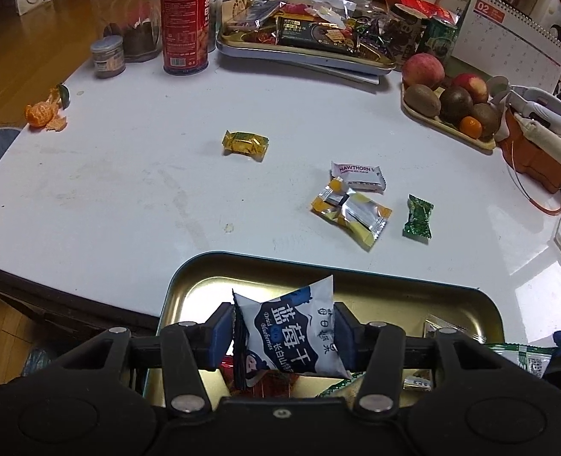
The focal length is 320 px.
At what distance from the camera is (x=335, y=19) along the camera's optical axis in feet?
1.508

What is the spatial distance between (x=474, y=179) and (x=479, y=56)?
294 millimetres

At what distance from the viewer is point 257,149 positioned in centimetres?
35.6

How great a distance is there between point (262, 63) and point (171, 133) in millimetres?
225

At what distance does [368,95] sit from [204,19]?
0.285m

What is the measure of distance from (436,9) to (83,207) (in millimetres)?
897

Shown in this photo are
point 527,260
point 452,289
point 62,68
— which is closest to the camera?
point 452,289

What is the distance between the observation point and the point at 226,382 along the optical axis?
21.8 cm

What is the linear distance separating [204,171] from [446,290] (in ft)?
0.917

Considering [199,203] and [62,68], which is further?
[62,68]

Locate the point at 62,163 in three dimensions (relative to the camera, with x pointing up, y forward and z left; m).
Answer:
(0.082, 0.324, 0.271)

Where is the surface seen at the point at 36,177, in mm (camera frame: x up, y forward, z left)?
(64, 308, 303)

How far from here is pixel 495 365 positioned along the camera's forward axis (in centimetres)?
6.8

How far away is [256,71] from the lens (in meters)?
0.474

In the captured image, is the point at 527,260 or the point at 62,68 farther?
the point at 62,68

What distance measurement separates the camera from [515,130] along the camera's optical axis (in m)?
0.432

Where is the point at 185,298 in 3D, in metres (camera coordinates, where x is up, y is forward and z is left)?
(-0.059, 0.254, 0.079)

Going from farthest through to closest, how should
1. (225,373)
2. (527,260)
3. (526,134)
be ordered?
(526,134) > (527,260) > (225,373)

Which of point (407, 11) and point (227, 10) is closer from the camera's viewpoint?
point (227, 10)

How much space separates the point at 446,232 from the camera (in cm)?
34.4

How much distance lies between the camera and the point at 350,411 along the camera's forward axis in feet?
0.189

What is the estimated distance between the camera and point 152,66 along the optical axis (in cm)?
45.8

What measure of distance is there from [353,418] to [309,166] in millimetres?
333
